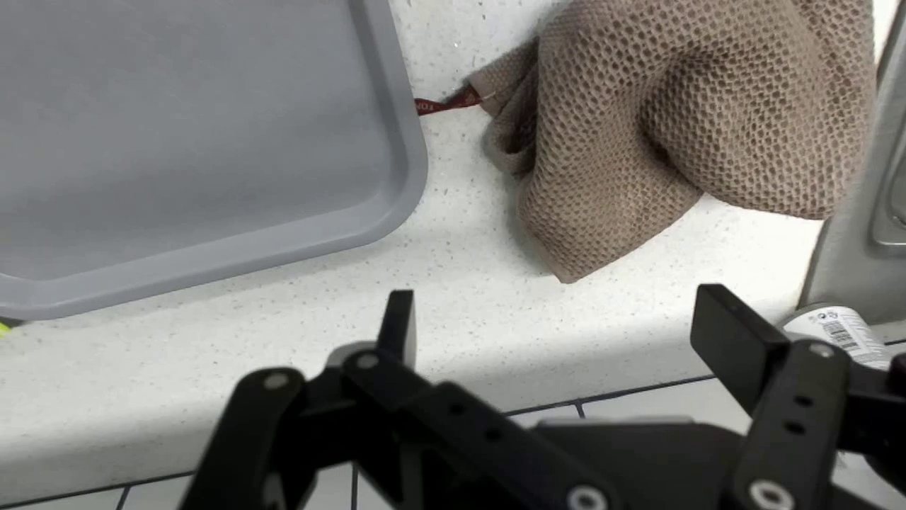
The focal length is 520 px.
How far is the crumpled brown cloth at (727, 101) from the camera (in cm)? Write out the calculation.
Real span ~ 21.3 cm
Opposite edges: (493, 161), (875, 65)
Span in pixels = sqrt((875 - 493)**2 + (161 - 65)**2) = 394 px
Depth = focal length * real span / span in pixels = 520 * 21.3 / 394 = 28.1 cm
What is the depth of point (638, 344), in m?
0.440
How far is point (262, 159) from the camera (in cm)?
30.0
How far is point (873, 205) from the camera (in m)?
0.387
